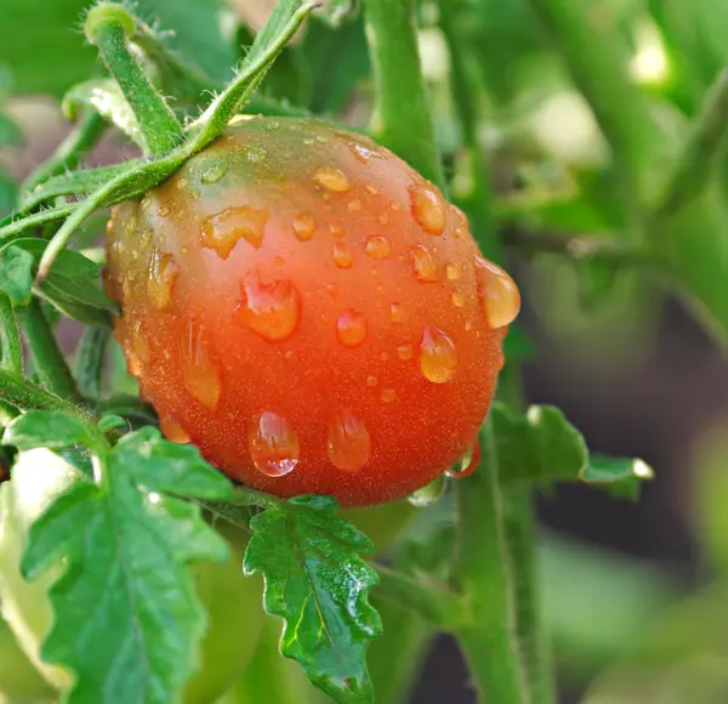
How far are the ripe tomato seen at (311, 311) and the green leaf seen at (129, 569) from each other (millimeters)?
44

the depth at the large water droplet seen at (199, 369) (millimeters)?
238

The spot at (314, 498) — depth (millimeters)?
243

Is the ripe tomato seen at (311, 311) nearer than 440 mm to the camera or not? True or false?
True

